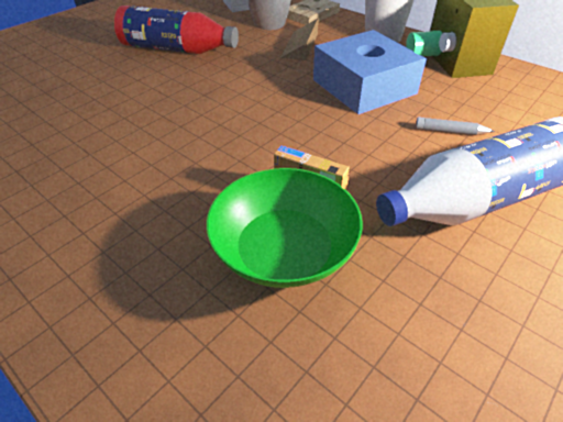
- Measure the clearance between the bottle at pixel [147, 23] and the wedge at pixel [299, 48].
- Approximately 2.8 inches.
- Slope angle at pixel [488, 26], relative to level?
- Approximately 90°.
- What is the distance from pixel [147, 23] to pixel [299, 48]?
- Approximately 9.3 inches.
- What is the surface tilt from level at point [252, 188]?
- Approximately 62°.
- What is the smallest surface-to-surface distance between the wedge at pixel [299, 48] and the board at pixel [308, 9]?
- Approximately 1.2 inches.
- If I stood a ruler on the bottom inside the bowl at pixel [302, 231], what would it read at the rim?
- Approximately 1.3 inches.
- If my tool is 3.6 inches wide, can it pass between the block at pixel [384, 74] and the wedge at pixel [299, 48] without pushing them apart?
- No.
